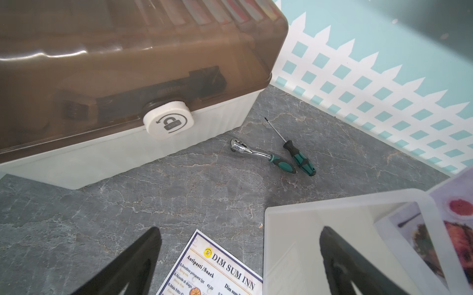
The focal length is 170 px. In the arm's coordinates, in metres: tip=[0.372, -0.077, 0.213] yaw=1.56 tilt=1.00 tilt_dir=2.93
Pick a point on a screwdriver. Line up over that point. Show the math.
Screwdriver: pixel (304, 163)
Where the gripper would land: (203, 238)
Offset right in the image ≈ 0.199 m
Offset up in the image ≈ 0.131 m
Image right, in the arm's axes = (cos(yaw), sin(yaw)) = (cos(1.56), sin(1.56)) = (0.011, 1.000)
Image up, in the arm's axes = (-sin(yaw), cos(yaw)) = (-1.000, 0.011)
Move = offset right × image right + offset up × image up = 0.199 × (0.011, 1.000) + 0.131 × (-1.000, 0.011) = (-0.129, 0.200) m
Goal = tip + move = (0.372, -0.077) + (-0.129, 0.200) = (0.243, 0.123) m
Length of the move = √((-0.129)² + 0.200²) = 0.238 m
Lined up already (within 0.02 m)? 0.238 ≥ 0.02, so no
